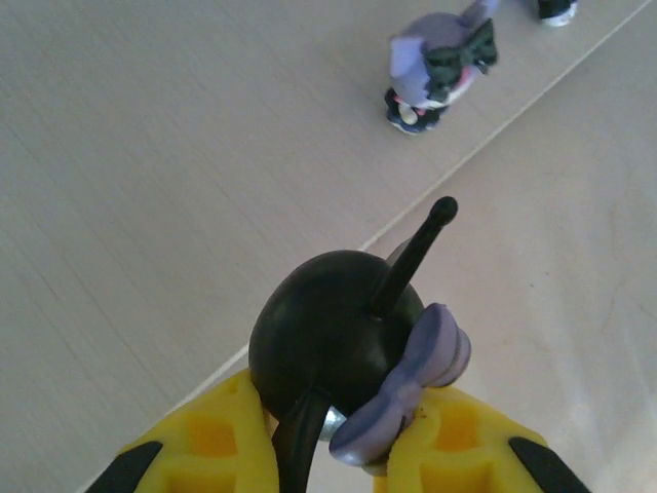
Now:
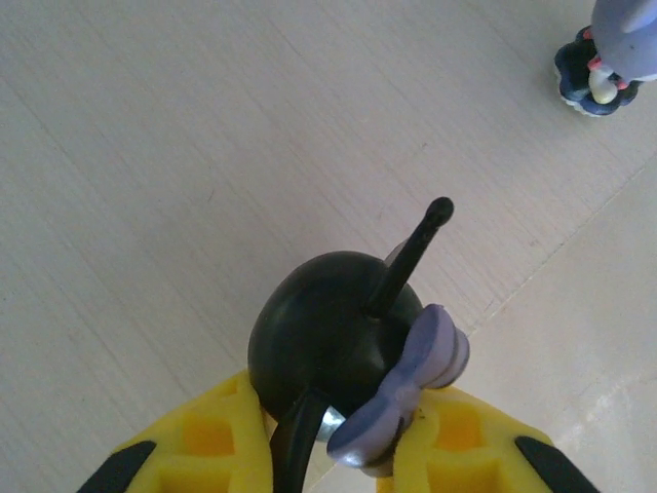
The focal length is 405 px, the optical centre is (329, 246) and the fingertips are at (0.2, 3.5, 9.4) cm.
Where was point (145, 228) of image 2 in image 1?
[95, 218]
